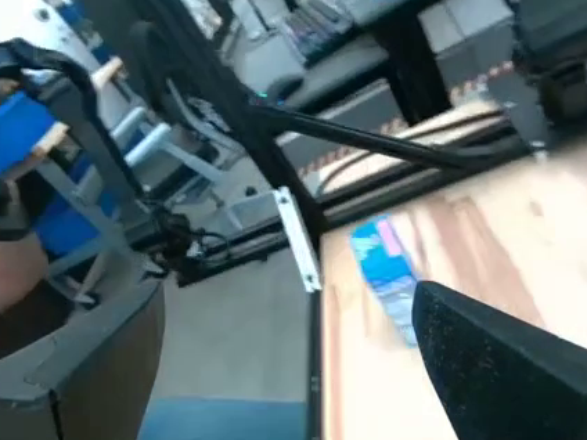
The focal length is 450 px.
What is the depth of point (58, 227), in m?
2.793
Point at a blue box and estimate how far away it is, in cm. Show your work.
Position in the image: (391, 269)
Opposite edges: (373, 292), (415, 273)
Size in the image = sqrt((415 - 373)^2 + (292 - 273)^2) = 46 px
True size ≈ 4.2 cm
Distance = focal length * true size / size in the image = 450 * 4.2 / 46 = 41.1 cm
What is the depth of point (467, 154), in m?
0.599
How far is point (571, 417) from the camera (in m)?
0.060
